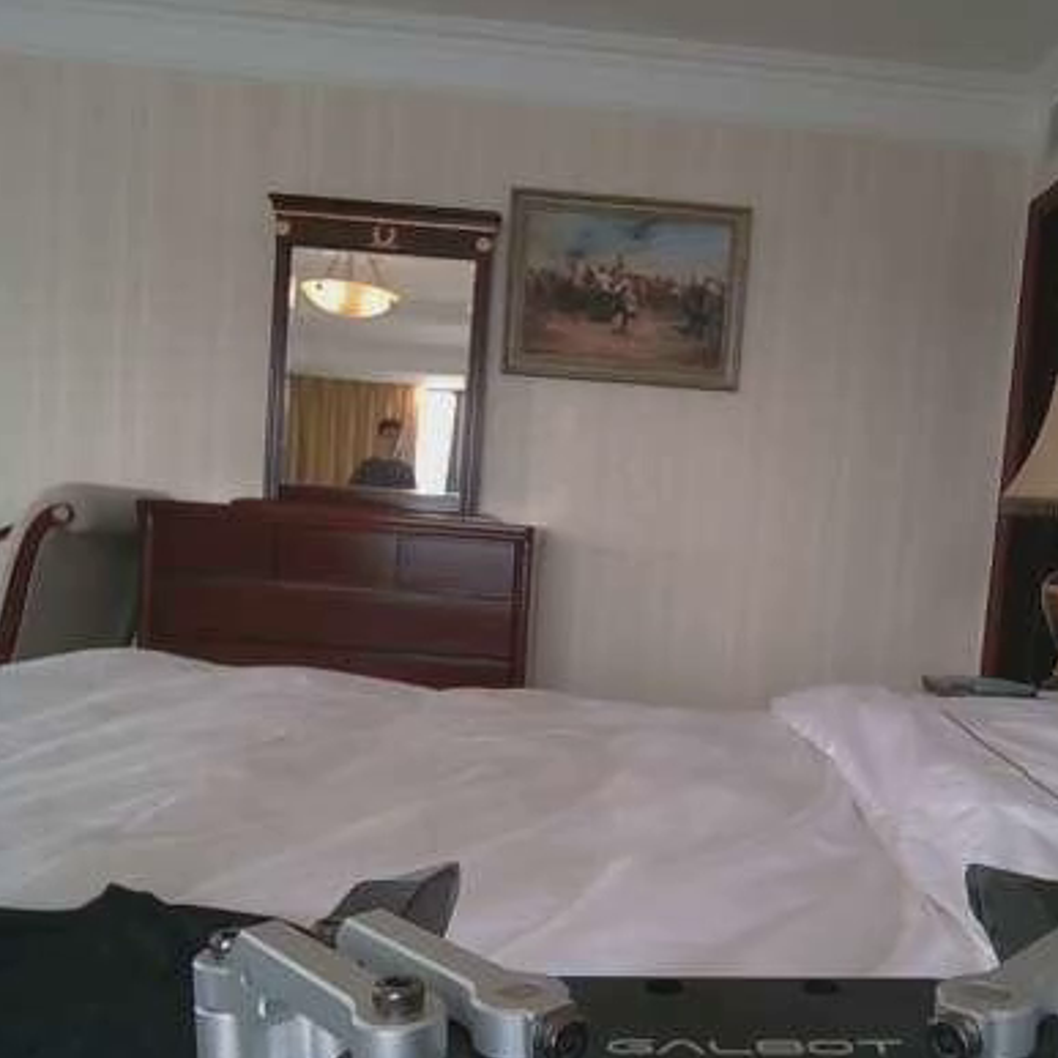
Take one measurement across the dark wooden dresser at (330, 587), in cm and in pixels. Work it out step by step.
Actual size ≈ 114.9 cm
Opposite edges: (142, 568), (528, 609)
Apparent size = √((528 − 142)² + (609 − 568)²) = 388 px
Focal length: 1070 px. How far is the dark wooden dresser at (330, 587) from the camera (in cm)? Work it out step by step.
Distance from the camera = focal length × actual size ÷ apparent size = 1070 × 114.9 ÷ 388 = 316.9 cm
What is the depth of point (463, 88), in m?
3.527
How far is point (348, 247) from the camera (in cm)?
351.0
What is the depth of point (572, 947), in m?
0.687
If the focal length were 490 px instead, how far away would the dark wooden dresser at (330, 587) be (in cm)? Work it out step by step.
Distance from the camera = focal length × actual size ÷ apparent size = 490 × 114.9 ÷ 388 = 145.1 cm
